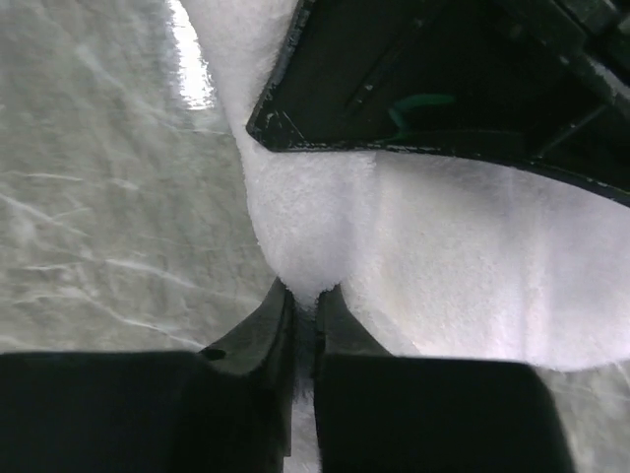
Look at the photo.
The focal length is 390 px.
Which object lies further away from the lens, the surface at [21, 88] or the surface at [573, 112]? surface at [21, 88]
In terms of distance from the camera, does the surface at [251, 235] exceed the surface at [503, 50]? Yes
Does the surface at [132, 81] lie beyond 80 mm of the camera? Yes
